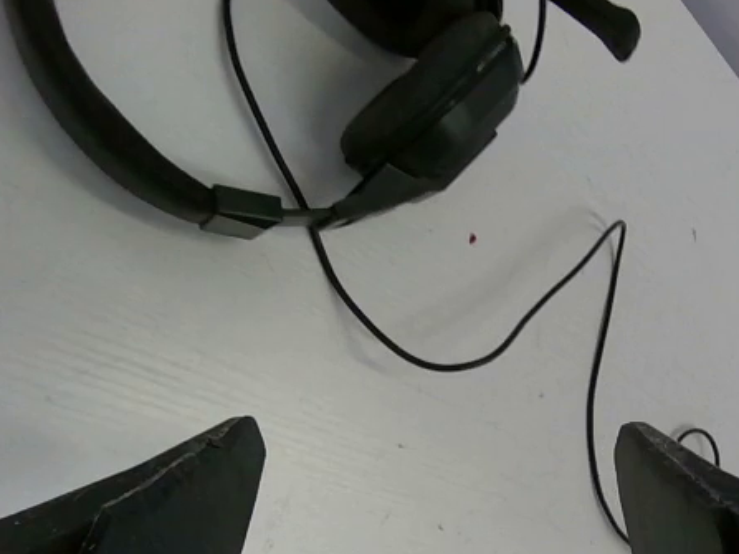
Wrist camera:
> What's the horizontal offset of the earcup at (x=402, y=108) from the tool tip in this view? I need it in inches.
0.7 inches left
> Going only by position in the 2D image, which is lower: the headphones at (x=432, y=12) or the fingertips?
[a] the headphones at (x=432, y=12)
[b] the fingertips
[b] the fingertips
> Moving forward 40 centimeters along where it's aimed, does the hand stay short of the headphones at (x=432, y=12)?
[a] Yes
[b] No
[b] No
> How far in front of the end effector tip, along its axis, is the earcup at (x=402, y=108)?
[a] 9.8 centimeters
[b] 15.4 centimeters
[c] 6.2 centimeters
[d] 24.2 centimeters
[b] 15.4 centimeters
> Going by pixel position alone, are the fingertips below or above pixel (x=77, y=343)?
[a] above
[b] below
[b] below
